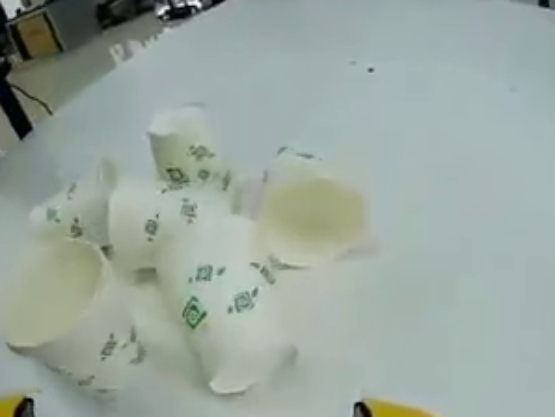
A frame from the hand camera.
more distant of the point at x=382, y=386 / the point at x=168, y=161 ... the point at x=168, y=161
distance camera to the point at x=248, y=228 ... 9.2 in
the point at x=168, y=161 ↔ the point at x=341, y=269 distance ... 6.1 in
